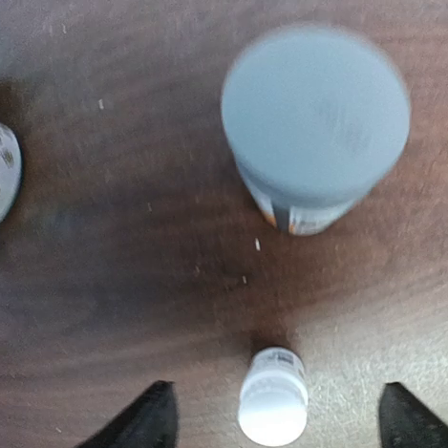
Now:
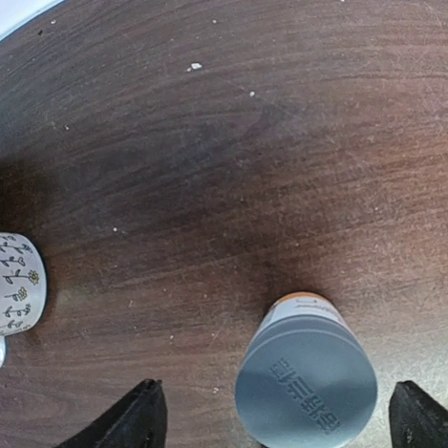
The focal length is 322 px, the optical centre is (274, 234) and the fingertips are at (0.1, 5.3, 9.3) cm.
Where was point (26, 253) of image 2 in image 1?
[4, 135]
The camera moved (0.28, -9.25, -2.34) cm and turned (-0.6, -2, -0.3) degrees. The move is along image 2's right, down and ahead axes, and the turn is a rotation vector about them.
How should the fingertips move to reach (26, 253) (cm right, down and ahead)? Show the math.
Same point in image 1: (4, 135)
Lens distortion: too large to triangulate
Depth ~ 20.6 cm
Right of the camera ~ -20.1 cm
Down from the camera ~ 1.5 cm
From the fingertips = (right, down, depth) - fingertips = (-20.1, 1.5, 20.6) - (0.1, 5.3, 9.3) = (-20.2, -3.8, 11.3) cm
Would the fingertips close on that exact spot? no
